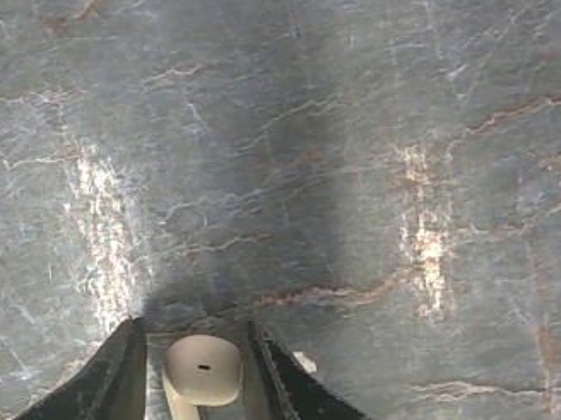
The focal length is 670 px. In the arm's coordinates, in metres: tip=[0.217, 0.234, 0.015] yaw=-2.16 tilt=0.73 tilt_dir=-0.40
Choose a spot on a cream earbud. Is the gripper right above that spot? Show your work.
Cream earbud: pixel (200, 374)
Spot straight below the gripper: (195, 336)
Gap right in the image: about 0.002 m
Gap up in the image: about -0.008 m
Image right, in the arm's axes = (cos(yaw), sin(yaw)) = (cos(-2.16), sin(-2.16)) = (-0.556, -0.831)
Image up, in the arm's axes = (-sin(yaw), cos(yaw)) = (0.831, -0.556)
Move = gap right * image right + gap up * image up = 0.002 * (-0.556, -0.831) + (-0.008) * (0.831, -0.556) = (-0.008, 0.003) m
Target = tip + move = (0.217, 0.234) + (-0.008, 0.003) = (0.209, 0.237) m
Distance to move = sqrt((-0.008)^2 + 0.003^2) = 0.009 m
Lined up (within 0.02 m)? 0.009 < 0.02, so yes
